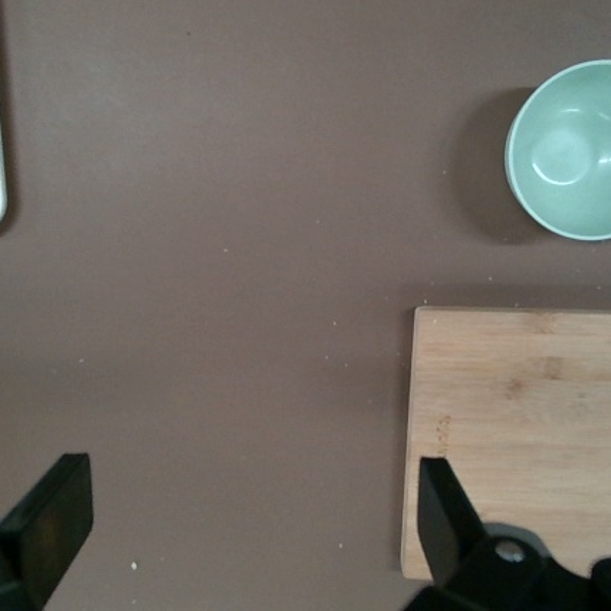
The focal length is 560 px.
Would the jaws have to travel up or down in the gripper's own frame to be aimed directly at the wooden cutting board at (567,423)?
To aim directly at the wooden cutting board at (567,423), the end effector must shift, in its own frame, down.
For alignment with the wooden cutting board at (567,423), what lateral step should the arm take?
9.1 inches right to line up with the wooden cutting board.
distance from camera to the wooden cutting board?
Approximately 17.5 inches.
